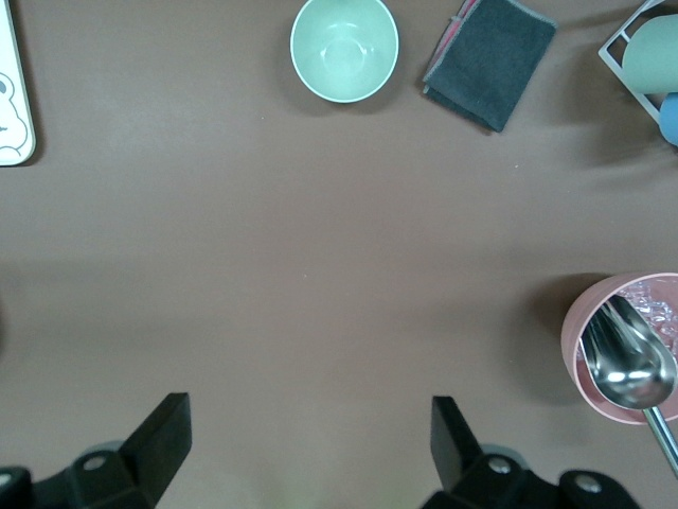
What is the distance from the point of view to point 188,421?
0.150 meters

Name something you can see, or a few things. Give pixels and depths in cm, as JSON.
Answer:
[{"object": "metal spoon", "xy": [627, 361], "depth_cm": 52.1}]

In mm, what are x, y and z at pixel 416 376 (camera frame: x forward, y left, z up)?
(590, -108, -174)

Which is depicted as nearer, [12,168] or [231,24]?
[231,24]

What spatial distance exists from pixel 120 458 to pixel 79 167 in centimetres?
52.6

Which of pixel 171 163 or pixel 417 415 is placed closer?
pixel 171 163

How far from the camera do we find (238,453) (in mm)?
617

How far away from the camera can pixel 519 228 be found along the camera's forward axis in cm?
54.4

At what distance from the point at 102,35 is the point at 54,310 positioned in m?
0.367

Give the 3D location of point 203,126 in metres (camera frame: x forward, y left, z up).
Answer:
(0.514, 0.174, 0.163)

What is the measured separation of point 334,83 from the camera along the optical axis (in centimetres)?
48.6

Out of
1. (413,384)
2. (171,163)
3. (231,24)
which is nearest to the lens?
(231,24)

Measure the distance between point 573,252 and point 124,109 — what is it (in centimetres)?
61.4

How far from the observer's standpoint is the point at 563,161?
52.5 centimetres

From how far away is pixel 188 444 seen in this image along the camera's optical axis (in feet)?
0.486

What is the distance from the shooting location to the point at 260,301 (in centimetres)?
56.4

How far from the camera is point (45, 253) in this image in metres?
0.549

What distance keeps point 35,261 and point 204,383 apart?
28.3 centimetres
